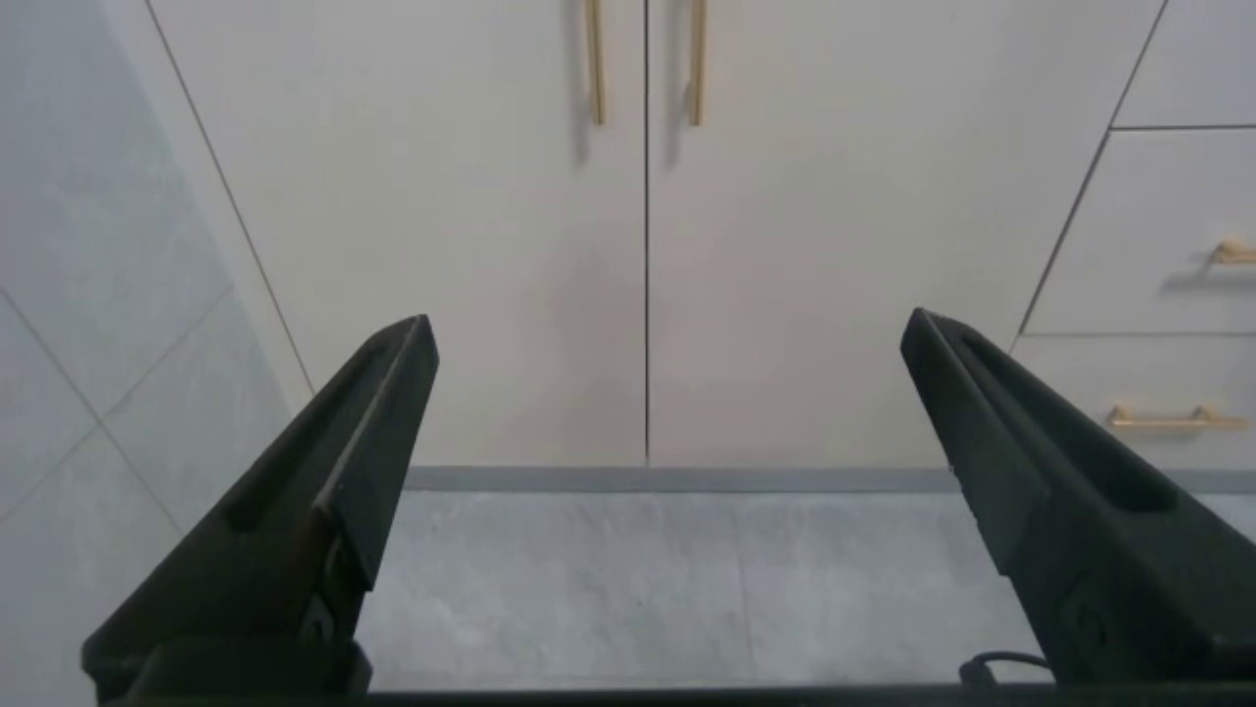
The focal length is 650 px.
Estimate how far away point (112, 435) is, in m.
0.53
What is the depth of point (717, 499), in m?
0.94
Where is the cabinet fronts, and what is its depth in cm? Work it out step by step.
Position in the image: (787, 234)
Endpoints: (650, 232), (1060, 232)
Size in pixels = 1060 - 650 = 410 px
Actual size ≈ 40.0 cm
Depth = focal length · actual size / size in pixels = 650 · 40.0 / 410 = 63.4 cm
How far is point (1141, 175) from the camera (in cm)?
58.3
